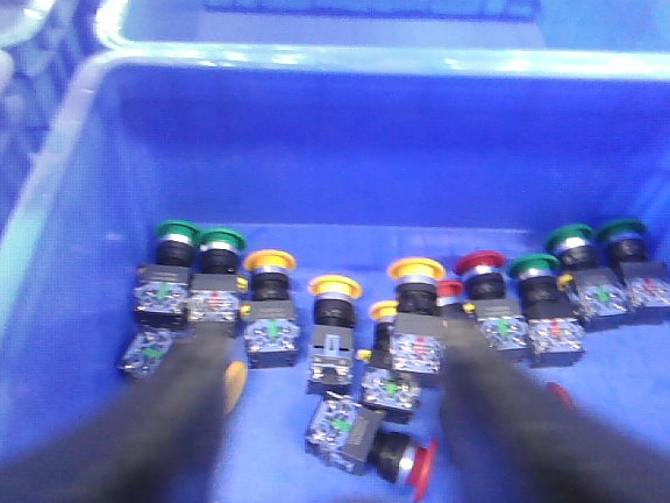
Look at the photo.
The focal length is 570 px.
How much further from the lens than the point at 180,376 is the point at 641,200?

36.0 centimetres

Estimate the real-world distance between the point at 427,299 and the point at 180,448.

30.5 centimetres

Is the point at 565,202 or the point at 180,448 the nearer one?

the point at 180,448

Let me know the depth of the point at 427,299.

37.4 centimetres

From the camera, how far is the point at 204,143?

39.2 centimetres

